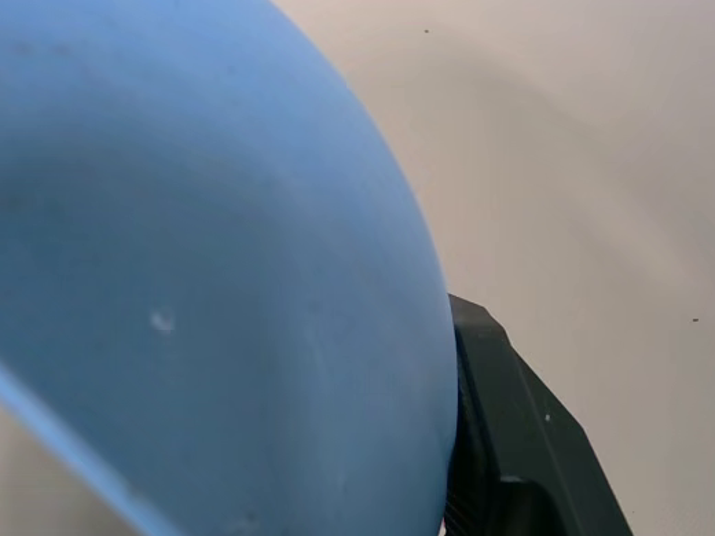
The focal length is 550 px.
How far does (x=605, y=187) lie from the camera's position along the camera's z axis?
148 mm

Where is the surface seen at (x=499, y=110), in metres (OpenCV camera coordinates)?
(0.045, -0.049, 0.170)

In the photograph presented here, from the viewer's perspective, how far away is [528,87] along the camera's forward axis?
0.172m

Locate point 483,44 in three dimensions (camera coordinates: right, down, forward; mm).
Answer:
(43, -77, 187)

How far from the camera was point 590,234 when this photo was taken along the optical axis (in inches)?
5.57

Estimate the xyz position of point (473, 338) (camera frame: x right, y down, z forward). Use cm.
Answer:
(1.6, 1.0, 7.4)

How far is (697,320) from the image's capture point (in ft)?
0.407

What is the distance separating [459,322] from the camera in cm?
7.6

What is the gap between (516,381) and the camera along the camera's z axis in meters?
0.069

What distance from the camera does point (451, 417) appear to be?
0.216 feet

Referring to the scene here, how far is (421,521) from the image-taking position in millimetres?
63

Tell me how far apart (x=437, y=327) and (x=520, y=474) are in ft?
0.062

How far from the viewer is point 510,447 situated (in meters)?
0.061
